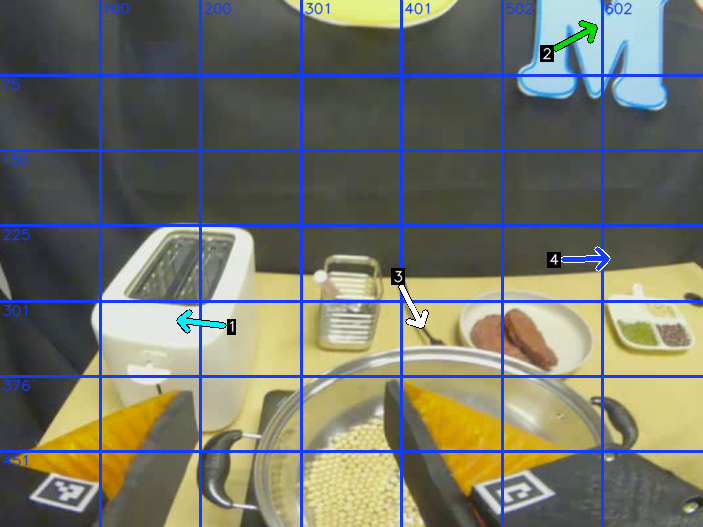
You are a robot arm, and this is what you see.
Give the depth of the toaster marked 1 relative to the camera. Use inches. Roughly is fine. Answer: The camera is 14 inches from the toaster marked 1.
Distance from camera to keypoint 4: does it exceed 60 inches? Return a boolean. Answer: false
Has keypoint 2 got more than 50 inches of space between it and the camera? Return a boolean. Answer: false
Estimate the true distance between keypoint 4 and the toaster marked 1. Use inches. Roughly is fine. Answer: About 34 inches apart.
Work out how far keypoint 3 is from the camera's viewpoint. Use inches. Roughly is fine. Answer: Looks like 25 inches.
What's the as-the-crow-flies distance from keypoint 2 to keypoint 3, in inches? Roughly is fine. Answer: Best guess: 26 inches.
